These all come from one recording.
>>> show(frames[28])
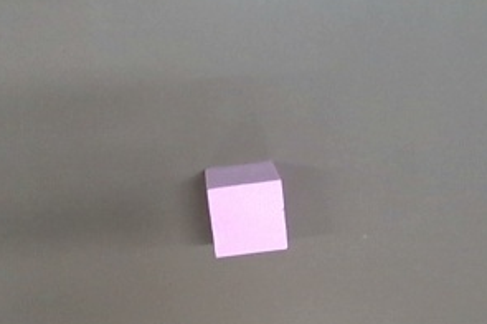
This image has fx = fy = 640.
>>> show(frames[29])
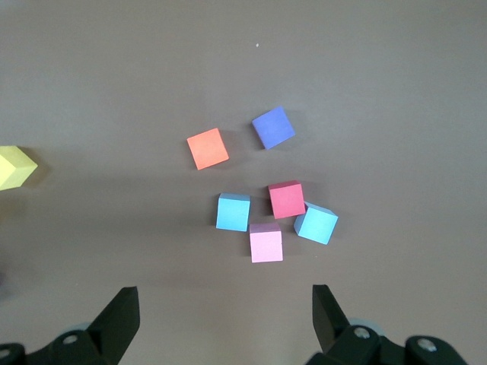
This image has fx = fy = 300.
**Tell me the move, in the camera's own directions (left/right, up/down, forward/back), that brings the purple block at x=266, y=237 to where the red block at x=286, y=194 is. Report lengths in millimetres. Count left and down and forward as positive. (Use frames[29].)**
[-37, -84, -10]

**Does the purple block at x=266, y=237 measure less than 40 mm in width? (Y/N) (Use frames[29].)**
N

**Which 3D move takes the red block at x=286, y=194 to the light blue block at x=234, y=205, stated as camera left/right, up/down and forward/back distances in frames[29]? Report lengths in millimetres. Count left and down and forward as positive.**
[99, 21, 0]

